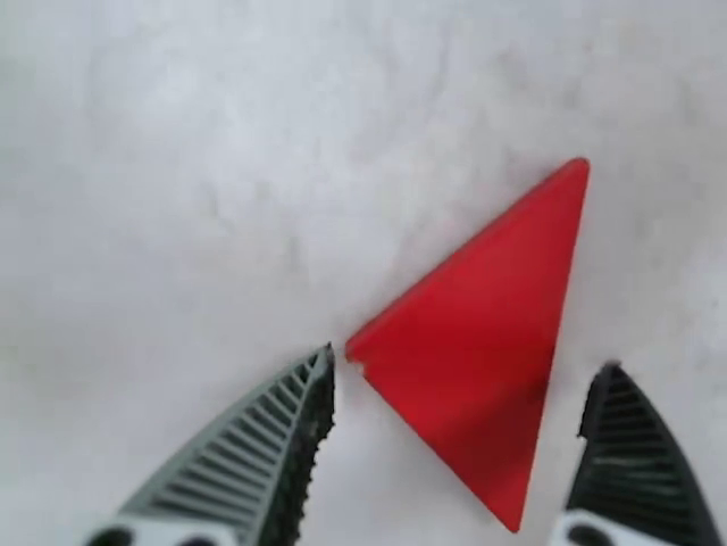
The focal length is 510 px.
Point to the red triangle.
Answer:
[485, 342]

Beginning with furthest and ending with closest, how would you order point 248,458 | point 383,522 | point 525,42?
point 383,522 → point 525,42 → point 248,458

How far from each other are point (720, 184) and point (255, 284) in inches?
4.44

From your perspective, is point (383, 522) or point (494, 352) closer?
point (494, 352)

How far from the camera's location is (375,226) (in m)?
0.121

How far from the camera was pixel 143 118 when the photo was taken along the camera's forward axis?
0.375ft

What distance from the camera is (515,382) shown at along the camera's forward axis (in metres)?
0.123

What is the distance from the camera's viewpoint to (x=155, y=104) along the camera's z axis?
114 mm

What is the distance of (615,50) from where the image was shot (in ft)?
0.373

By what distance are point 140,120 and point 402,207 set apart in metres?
0.062

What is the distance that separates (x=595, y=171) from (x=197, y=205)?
0.093 metres

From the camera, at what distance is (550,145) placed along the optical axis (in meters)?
0.118

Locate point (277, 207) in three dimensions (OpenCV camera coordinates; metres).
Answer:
(-0.020, -0.015, 0.119)

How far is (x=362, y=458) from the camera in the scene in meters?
0.135

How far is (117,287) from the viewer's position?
12.3cm

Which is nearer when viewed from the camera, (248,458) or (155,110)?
(248,458)

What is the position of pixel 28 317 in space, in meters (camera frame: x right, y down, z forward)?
(-0.081, 0.011, 0.125)

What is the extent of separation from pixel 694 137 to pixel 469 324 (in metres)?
0.067
